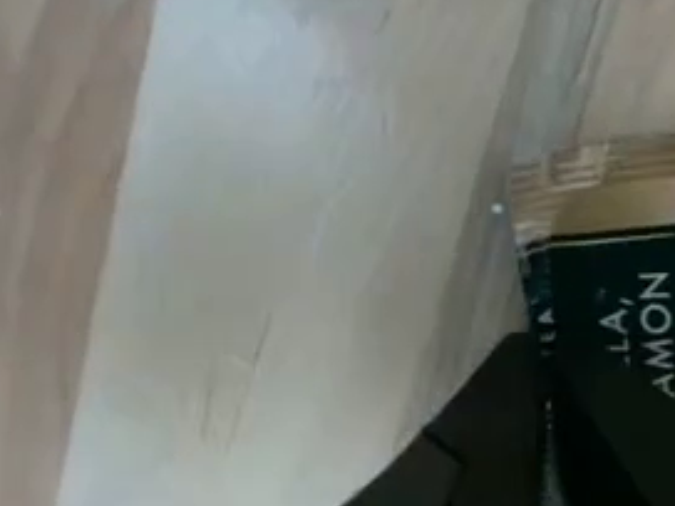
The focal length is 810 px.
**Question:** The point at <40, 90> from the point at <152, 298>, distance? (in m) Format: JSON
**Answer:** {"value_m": 0.025}

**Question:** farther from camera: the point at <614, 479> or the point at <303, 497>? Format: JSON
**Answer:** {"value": "point at <303, 497>"}

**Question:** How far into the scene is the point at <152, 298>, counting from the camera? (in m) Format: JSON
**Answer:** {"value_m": 0.096}

